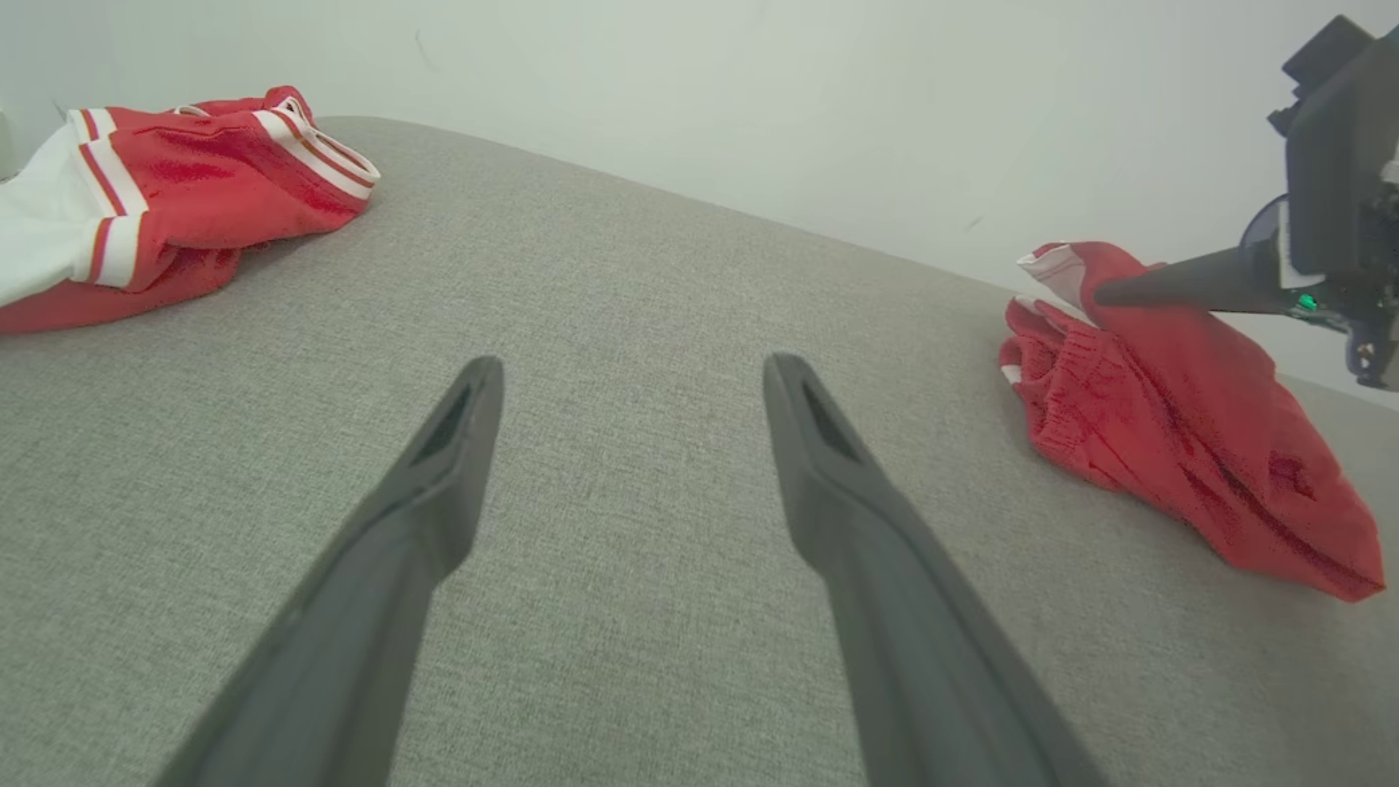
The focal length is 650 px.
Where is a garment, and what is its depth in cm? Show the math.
Location: (1164, 414)
Opposite edges: (1147, 502), (1256, 346)
Span in pixels = √((1256 - 1147)² + (502 - 346)²) = 190 px
Physical span ≈ 8.5 cm
Depth = focal length · physical span / span in pixels = 650 · 8.5 / 190 = 29.1 cm
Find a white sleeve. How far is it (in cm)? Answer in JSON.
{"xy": [14, 240], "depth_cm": 23.9}
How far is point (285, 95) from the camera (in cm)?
40.5
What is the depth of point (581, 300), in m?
0.341
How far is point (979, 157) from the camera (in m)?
0.620
